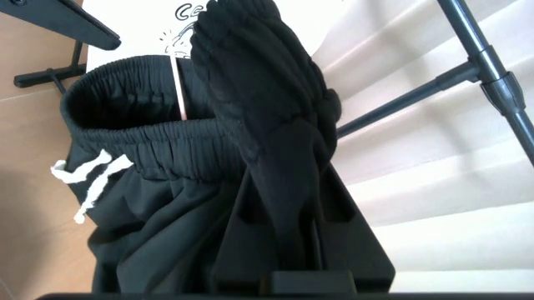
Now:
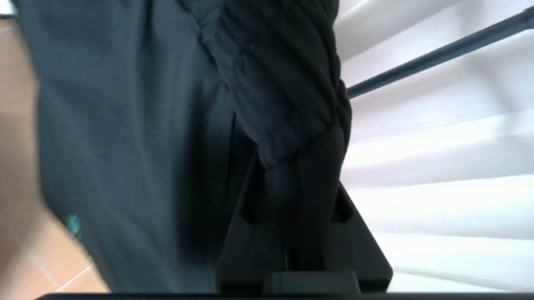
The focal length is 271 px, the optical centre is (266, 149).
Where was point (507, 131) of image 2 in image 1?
[467, 169]
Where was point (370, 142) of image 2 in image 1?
[352, 185]
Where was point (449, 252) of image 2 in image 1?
[441, 290]
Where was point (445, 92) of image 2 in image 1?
[409, 136]
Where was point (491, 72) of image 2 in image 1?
[443, 119]
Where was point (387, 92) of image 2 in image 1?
[362, 139]
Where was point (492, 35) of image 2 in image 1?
[418, 94]
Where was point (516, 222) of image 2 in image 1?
[494, 253]
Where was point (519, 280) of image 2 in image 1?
out of view
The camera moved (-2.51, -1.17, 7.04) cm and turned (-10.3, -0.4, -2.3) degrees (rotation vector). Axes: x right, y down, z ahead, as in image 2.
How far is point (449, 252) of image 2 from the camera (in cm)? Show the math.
In image 1: (441, 290)
Lens distortion: small
Without the rotation = (441, 290) rotated by (10.3, 0.4, 2.3) degrees = (426, 240)
Shift in x = 426 - 449 = -23 px
Pixels from centre = 426 - 266 = 160 px
Depth = (focal length * move right - pixels from centre * move ahead) / shift = (271 * (-2.51) - 160 * 7.04) / (-23) = (-680.21 - 1126.4) / (-23) = -1806.61 / (-23) = 78.5 cm
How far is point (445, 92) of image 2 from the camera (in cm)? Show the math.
In image 1: (409, 136)
Lens distortion: small
Without the rotation = (409, 136) rotated by (10.3, 0.4, 2.3) degrees = (416, 92)
Shift in x = 416 - 445 = -29 px
Pixels from centre = 416 - 266 = 150 px
Depth = (focal length * move right - pixels from centre * move ahead) / shift = (271 * (-2.51) - 150 * 7.04) / (-29) = (-680.21 - 1056) / (-29) = -1736.21 / (-29) = 59.9 cm
